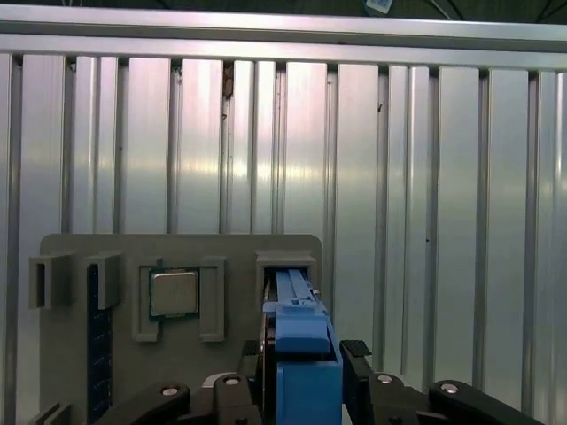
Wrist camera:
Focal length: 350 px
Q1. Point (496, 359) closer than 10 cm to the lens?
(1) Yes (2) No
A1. 2

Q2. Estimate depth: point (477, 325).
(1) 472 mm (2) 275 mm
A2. 2

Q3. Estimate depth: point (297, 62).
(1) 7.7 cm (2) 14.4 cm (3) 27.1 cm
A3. 3

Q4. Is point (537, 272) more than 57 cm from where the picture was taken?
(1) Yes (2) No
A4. 2

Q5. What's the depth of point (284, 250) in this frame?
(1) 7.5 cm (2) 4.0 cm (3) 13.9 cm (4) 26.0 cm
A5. 4

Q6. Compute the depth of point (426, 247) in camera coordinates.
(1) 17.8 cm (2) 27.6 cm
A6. 2

